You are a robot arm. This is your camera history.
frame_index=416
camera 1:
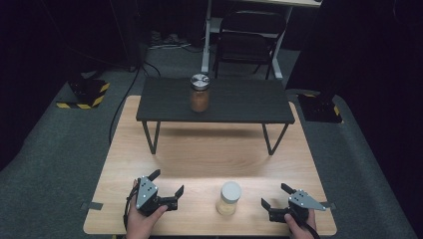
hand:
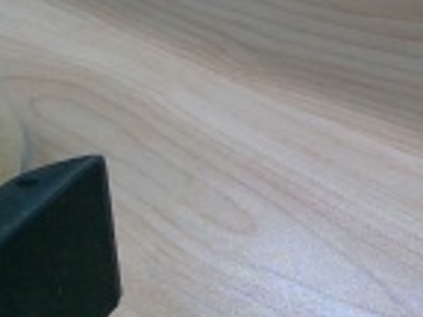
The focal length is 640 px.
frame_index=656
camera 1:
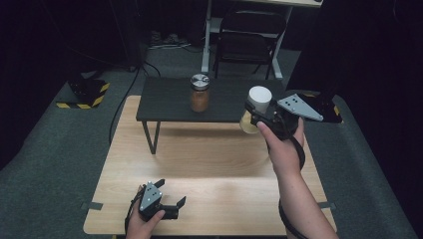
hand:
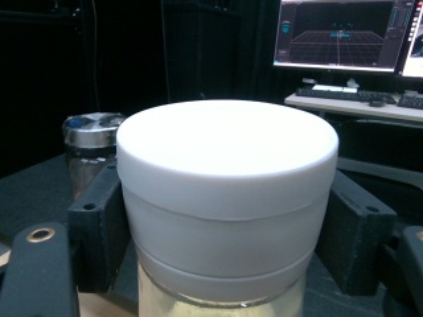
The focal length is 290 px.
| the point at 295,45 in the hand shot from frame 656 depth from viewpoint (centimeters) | 184.0 |
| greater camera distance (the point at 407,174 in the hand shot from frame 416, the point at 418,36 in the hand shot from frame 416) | point at 418,36 in the hand shot from frame 416 |
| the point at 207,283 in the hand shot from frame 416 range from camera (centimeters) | 12.9 |
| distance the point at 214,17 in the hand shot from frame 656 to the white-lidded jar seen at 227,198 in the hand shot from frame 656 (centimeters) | 178.7 |
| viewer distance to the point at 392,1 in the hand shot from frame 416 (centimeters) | 20.3 |
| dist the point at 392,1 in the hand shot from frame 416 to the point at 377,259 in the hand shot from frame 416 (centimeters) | 11.0 |
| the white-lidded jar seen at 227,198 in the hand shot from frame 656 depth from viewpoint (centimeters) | 5.7 |
